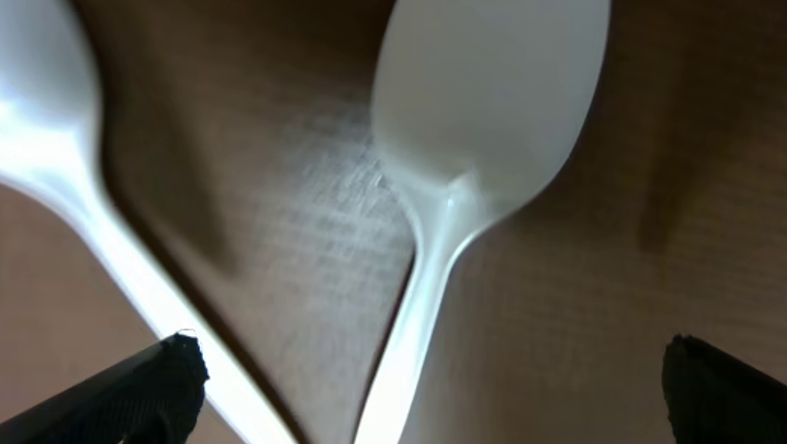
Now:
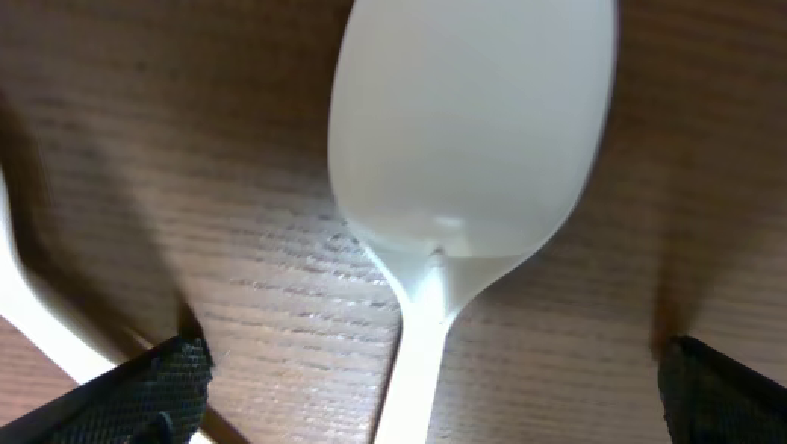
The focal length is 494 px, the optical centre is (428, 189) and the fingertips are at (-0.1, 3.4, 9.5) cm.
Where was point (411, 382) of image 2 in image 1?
[415, 323]
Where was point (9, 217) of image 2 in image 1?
[93, 138]
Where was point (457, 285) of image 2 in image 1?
[467, 222]
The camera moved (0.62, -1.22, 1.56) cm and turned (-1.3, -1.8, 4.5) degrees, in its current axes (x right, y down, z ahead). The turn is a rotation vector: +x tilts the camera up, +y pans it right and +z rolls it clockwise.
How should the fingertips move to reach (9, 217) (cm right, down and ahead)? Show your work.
Same point in image 1: (93, 138)
Lens distortion: small
With the camera's turn undone = (93, 138) rotated by (1.3, 1.8, -4.5) degrees = (111, 153)
Shift in x = 111 - 9 = 102 px
Pixels from centre = 111 - 428 = -317 px
Depth = (focal length · move right - pixels from centre · move ahead) / shift = (494 · 0.62 - (-317) · 1.56) / 102 = (306.28 - (-494.52)) / 102 = 800.8 / 102 = 7.9 cm
Right of the camera ≈ -6.8 cm
Down from the camera ≈ 0.5 cm
Offset = (right, down, depth) - fingertips = (-6.8, 0.5, 7.9) - (-0.1, 3.4, 9.5) = (-6.7, -2.9, -1.6) cm
Between the fingers? no
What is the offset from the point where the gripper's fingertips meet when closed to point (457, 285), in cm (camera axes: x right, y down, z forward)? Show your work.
Same point in image 1: (467, 222)
Lens distortion: small
With the camera's turn undone = (467, 222) rotated by (1.3, 1.8, -4.5) degrees = (485, 207)
Shift in y = 207 - 285 = -78 px
Pixels from centre = 207 - 189 = 18 px
Depth = (focal length · move down - pixels from centre · move ahead) / shift = (494 · (-1.22) - 18 · 1.56) / (-78) = (-602.68 - 28.08) / (-78) = -630.76 / (-78) = 8.1 cm
Right of the camera = (x - centre x) · depth / focal length = (457 - 428) · 8.1 / 494 = 0.5 cm
Down from the camera = (y - centre y) · depth / focal length = (285 - 189) · 8.1 / 494 = 1.6 cm
Offset = (right, down, depth) - fingertips = (0.5, 1.6, 8.1) - (-0.1, 3.4, 9.5) = (0.6, -1.8, -1.4) cm
Between the fingers? no
